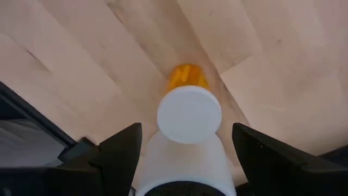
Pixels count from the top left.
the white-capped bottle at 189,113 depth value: 11.3cm
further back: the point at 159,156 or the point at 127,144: The point at 159,156
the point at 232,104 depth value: 18.4cm
